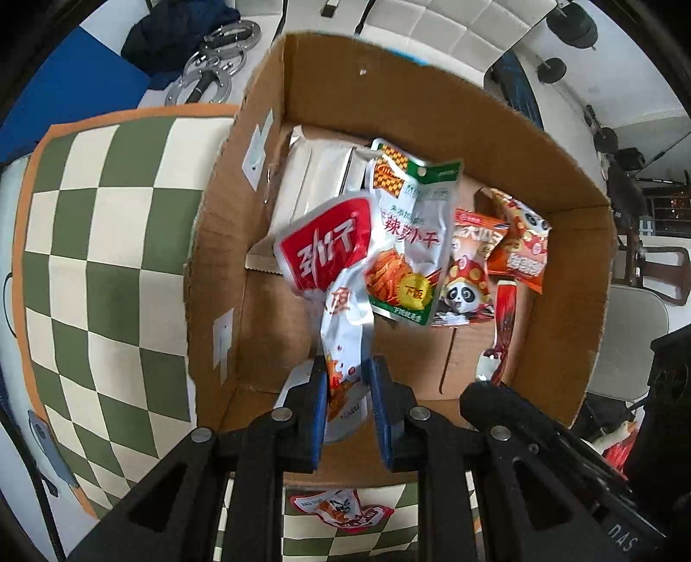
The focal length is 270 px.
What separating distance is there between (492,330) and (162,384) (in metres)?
0.35

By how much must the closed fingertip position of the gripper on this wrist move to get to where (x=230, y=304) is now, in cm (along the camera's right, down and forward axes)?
(-7.8, -2.7, 3.2)

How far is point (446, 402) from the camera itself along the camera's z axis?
245mm

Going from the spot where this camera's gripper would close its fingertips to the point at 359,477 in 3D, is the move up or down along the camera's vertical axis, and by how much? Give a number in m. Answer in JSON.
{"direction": "down", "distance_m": 0.072}

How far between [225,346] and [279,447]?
4.32 inches

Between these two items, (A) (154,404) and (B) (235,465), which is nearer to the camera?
(B) (235,465)

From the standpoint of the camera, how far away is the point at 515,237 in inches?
8.01

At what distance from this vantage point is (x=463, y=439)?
0.07 m

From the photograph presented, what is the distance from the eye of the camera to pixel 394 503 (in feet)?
0.96

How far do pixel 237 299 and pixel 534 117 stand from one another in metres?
1.61

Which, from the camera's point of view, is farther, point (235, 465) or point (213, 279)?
point (213, 279)

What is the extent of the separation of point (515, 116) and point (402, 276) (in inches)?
5.94

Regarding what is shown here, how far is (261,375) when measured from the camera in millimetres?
206

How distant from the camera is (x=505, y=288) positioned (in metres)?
0.22

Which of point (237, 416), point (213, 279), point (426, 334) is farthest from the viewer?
point (426, 334)

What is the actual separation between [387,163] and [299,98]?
0.09m

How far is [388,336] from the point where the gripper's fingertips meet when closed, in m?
0.10

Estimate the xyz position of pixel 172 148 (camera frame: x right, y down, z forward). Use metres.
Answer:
(-0.163, -0.134, 0.178)

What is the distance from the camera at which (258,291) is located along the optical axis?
7.69 inches

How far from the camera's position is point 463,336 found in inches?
9.71

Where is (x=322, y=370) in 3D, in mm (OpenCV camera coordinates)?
(-11, 32, 105)

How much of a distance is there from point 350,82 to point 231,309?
0.17 meters

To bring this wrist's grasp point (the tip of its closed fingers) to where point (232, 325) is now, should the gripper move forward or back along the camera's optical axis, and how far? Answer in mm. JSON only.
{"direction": "forward", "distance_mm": 43}

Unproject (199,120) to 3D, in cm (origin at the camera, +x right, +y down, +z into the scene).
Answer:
(-14.0, -16.0, 17.9)

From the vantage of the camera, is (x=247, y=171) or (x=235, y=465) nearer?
(x=235, y=465)

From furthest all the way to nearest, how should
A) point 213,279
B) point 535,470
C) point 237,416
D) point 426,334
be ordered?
1. point 426,334
2. point 237,416
3. point 213,279
4. point 535,470

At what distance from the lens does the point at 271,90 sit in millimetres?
121
